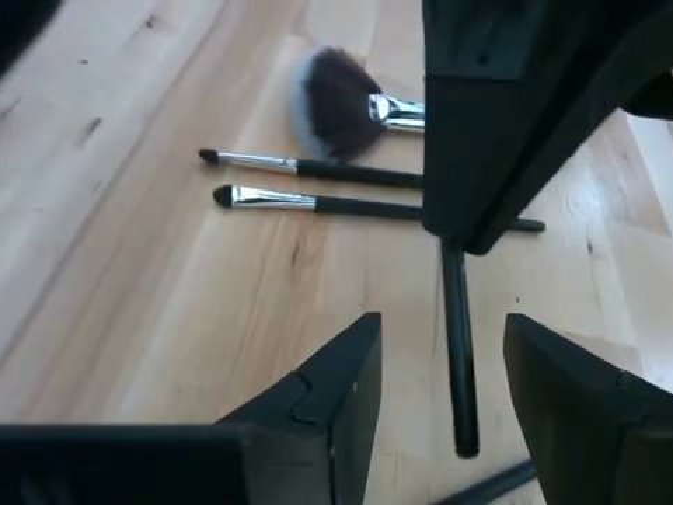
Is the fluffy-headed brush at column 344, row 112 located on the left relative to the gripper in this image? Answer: yes
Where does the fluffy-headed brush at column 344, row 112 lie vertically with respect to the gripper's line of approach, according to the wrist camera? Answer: up 0.047 meters
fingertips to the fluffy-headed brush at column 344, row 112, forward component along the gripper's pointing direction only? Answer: ~0.119 meters
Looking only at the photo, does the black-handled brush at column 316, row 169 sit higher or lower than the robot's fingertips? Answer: higher
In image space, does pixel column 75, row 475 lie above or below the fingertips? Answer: below
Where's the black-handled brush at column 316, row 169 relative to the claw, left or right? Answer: left
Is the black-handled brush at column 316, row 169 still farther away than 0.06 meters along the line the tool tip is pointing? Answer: yes
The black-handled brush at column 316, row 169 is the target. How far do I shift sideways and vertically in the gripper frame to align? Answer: left 0.048 meters, then up 0.025 meters
